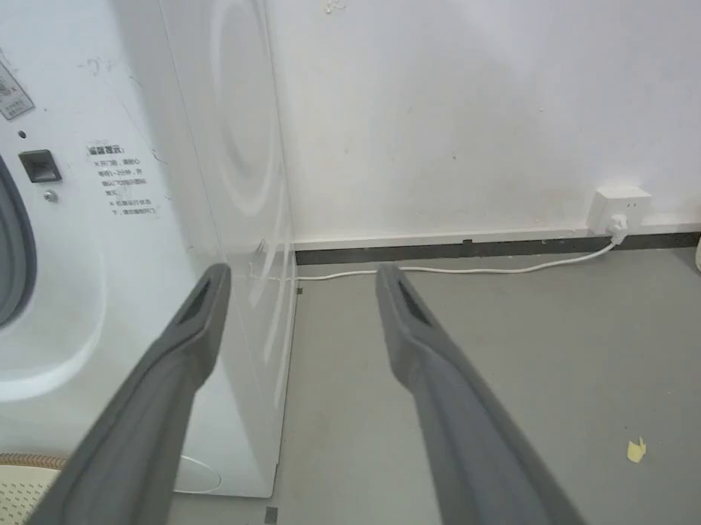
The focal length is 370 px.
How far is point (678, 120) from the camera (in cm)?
67.9
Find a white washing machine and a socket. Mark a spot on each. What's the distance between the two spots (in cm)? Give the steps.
White washing machine: at (106, 79), depth ≈ 20.5 cm
Socket: at (617, 199), depth ≈ 74.5 cm
Difference in the image plane ≈ 77.1 cm
Depth difference = 74.5 - 20.5 = 54.0 cm
Straight-line distance = sqrt(difference in the image plane^2 + depth difference^2) = sqrt(77.1^2 + 54.0^2) = 94.1 cm
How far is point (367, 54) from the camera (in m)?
0.629
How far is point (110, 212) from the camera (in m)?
0.252
